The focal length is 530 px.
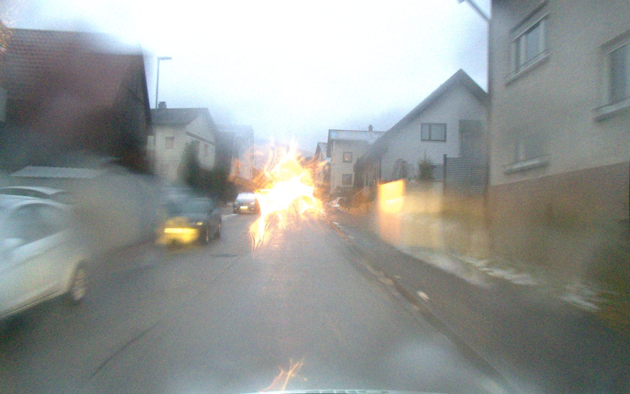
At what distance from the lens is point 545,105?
12.7 metres

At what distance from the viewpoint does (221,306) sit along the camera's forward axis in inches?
282

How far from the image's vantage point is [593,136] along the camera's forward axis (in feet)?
35.3

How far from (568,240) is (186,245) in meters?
10.2

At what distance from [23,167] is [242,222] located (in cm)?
1920

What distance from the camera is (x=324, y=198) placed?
229 ft

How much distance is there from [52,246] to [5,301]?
112 centimetres

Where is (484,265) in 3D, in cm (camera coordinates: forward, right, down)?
(1041, 323, 135)

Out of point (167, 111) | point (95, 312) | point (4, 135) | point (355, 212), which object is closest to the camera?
point (95, 312)

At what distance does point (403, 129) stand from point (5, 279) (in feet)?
111

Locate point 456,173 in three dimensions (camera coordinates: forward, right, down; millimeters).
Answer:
(20834, 5358, -748)

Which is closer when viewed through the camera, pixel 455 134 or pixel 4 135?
pixel 4 135

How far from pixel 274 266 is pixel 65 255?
5069mm

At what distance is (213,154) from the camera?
180ft

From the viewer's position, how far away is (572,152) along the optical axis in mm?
11506

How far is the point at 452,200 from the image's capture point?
20.7 m

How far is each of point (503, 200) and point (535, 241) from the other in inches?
86.1

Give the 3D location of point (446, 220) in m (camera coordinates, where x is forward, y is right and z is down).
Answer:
(19.86, 4.73, 0.94)

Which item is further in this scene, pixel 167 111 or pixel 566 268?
pixel 167 111

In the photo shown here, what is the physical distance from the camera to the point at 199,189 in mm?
41744

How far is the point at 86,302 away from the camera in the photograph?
24.1 feet

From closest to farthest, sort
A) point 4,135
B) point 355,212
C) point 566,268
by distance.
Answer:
point 566,268 → point 4,135 → point 355,212

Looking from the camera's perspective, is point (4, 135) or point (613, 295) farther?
point (4, 135)
